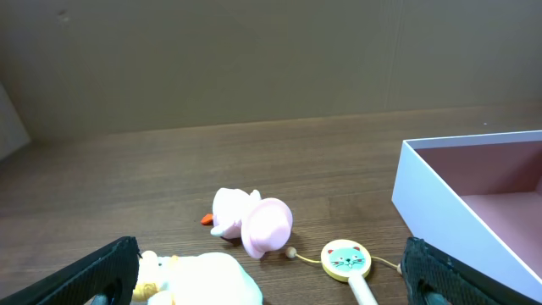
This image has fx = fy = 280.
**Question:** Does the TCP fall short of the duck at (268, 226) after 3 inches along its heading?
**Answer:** yes

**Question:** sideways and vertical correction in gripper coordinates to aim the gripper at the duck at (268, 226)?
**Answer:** left 0.1 inches / down 4.5 inches

